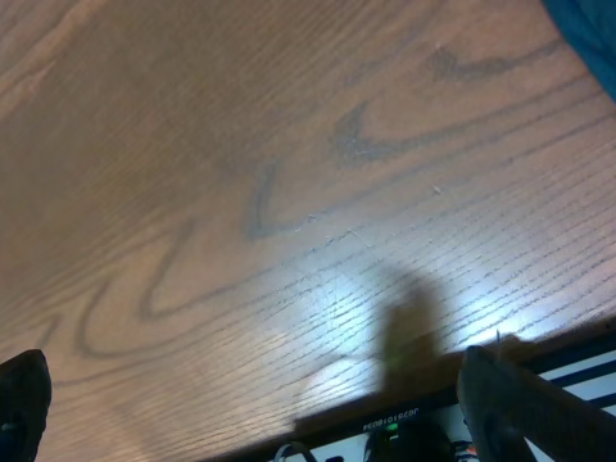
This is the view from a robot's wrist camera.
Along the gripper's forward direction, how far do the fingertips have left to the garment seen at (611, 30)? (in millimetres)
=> 171 mm
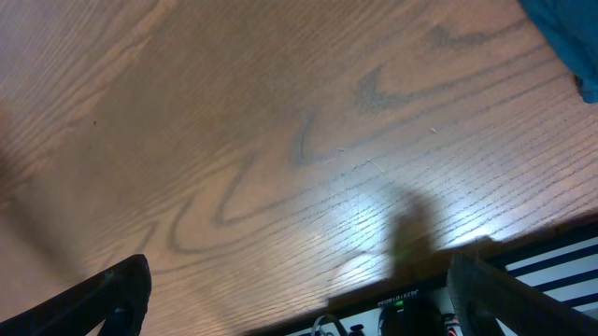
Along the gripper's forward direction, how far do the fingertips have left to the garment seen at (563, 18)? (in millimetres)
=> 170 mm
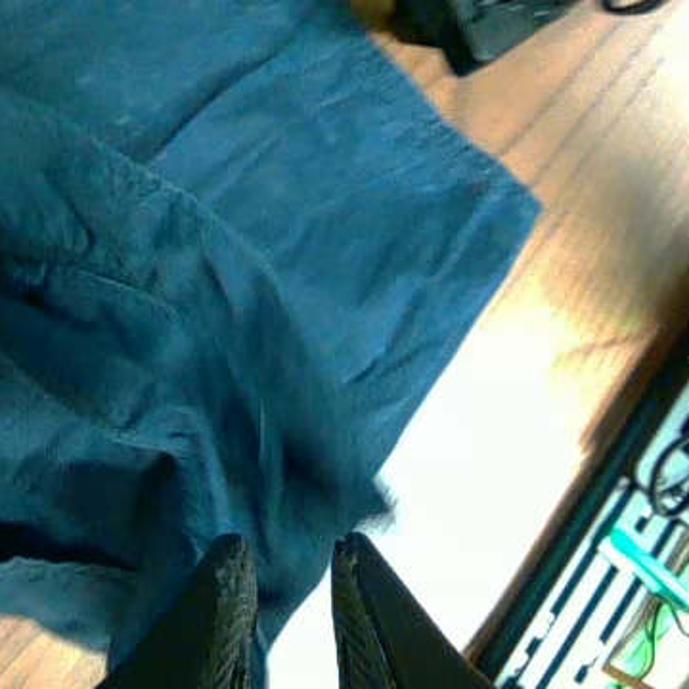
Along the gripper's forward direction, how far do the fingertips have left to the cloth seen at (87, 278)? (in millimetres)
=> 180 mm
